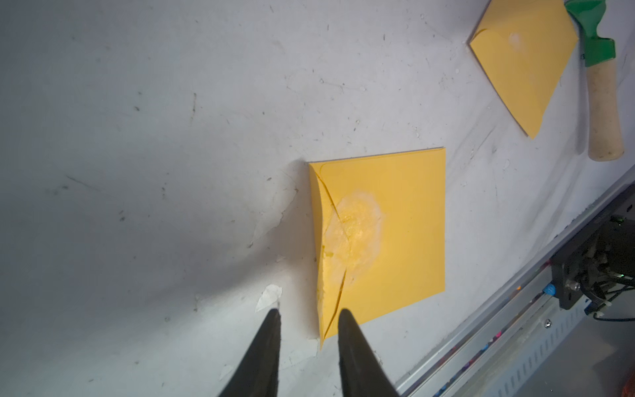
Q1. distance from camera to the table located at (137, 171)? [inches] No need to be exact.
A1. 4

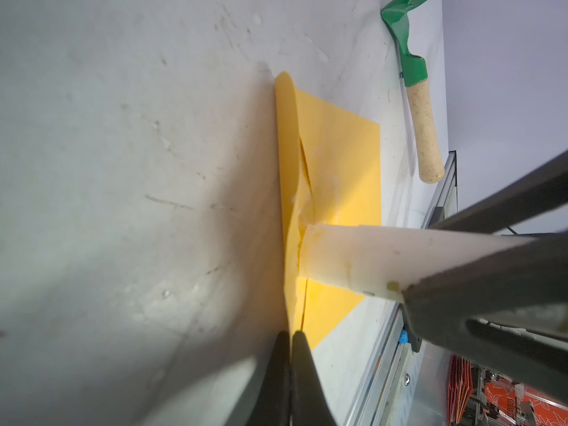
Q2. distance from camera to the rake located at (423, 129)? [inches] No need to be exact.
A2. 8

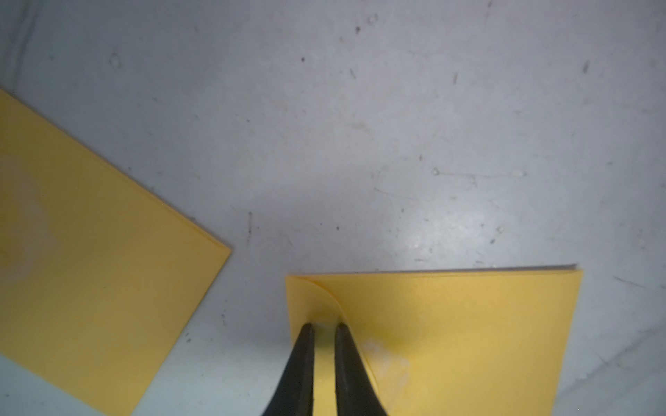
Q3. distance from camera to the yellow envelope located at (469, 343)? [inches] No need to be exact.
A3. 4

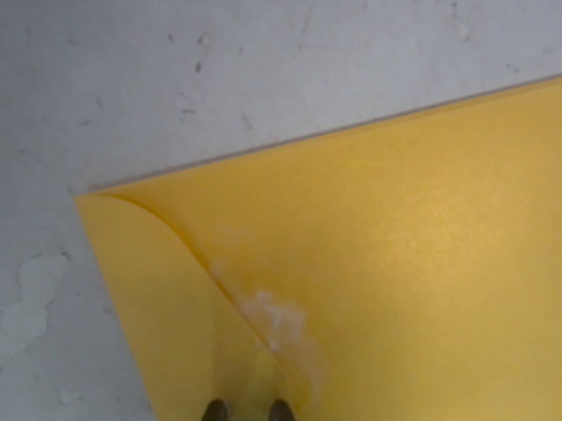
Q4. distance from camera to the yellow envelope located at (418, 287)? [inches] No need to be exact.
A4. 3

